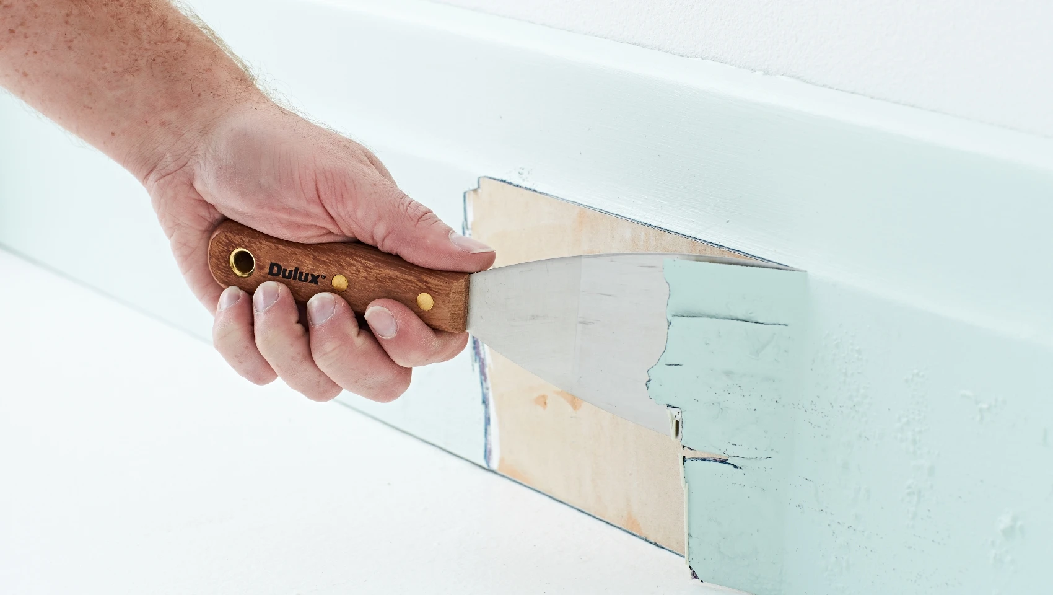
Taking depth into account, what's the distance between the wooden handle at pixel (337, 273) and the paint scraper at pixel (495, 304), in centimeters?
6.2 centimeters
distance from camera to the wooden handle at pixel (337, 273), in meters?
0.544 meters
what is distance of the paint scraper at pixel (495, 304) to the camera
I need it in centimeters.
53.9 centimeters
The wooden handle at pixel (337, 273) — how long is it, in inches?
4.0 inches
